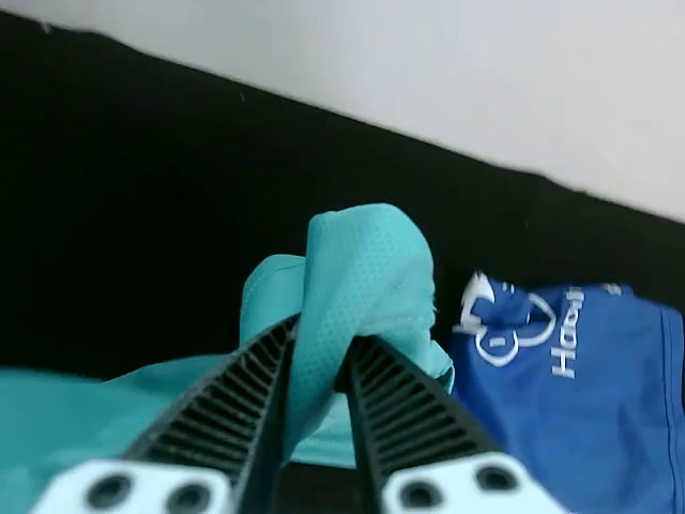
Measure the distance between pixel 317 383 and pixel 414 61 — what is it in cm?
36.2

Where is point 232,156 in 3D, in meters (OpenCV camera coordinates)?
(-0.101, -0.083, 0.398)

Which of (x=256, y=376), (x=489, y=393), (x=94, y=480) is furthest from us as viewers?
(x=489, y=393)

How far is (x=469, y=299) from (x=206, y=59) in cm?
30.7

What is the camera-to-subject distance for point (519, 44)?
416 mm

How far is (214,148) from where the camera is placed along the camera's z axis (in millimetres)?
398

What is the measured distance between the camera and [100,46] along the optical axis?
0.42 metres

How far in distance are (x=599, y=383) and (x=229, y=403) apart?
0.32 m

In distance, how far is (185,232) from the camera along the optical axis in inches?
14.45

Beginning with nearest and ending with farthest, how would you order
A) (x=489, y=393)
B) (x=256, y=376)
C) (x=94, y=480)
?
(x=94, y=480), (x=256, y=376), (x=489, y=393)

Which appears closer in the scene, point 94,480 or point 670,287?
point 94,480

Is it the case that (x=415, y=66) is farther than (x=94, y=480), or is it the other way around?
(x=415, y=66)

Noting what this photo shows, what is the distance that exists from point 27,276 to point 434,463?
35.7 centimetres

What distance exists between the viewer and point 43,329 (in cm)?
33.3

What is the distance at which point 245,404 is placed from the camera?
3.88 inches

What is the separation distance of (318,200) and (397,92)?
126 mm

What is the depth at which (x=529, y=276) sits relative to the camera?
15.55 inches

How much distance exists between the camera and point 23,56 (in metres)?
0.40

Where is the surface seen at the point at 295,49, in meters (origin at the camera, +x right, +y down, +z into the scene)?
(-0.052, -0.181, 0.422)

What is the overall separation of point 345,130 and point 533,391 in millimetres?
261

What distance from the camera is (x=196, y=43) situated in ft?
1.39

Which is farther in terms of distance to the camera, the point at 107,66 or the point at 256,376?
the point at 107,66

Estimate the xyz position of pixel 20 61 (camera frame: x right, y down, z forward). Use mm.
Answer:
(-278, -163, 400)
